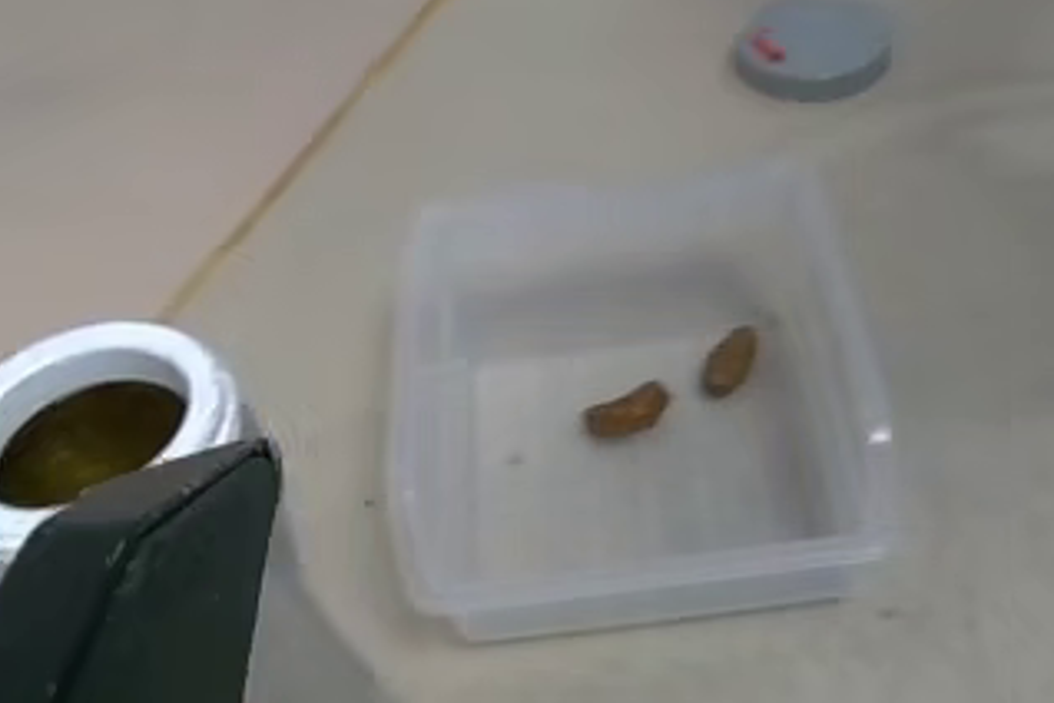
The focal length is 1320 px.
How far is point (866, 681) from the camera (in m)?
0.255
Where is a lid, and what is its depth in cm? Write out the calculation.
Pixel: (817, 44)
Endpoints: (734, 48), (893, 48)
Span in the image = 893 - 734 = 159 px
True span ~ 4.8 cm
Depth = focal length * true span / span in the image = 1320 * 4.8 / 159 = 39.8 cm
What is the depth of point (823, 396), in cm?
30.4
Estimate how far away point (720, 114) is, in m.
0.388
